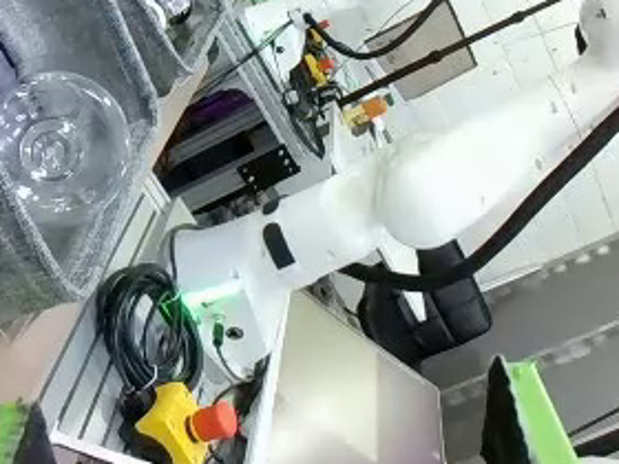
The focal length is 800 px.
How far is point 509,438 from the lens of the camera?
126 mm

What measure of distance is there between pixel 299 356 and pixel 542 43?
2.409 metres

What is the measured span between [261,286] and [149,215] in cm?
18.3

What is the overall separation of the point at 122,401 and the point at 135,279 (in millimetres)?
147

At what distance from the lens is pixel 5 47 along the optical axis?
0.576m

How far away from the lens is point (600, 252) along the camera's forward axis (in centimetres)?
375.4

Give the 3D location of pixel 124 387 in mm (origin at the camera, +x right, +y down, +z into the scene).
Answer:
(-193, 166, 821)

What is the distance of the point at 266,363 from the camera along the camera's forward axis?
1111 mm

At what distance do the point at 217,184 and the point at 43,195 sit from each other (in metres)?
1.634

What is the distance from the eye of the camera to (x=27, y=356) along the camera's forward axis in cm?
48.1

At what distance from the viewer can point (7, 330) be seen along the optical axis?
0.470 m

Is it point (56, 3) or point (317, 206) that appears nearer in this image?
point (56, 3)

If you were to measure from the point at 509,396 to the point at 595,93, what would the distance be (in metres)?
0.807

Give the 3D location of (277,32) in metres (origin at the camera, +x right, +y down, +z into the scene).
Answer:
(-0.078, -0.512, 2.009)

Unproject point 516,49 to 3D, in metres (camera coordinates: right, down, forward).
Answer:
(0.865, -0.742, 3.184)

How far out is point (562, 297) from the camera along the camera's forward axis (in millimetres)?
3636

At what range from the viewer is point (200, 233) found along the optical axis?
1017 millimetres

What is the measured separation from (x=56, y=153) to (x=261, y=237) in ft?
1.352

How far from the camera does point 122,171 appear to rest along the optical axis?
1.778 ft
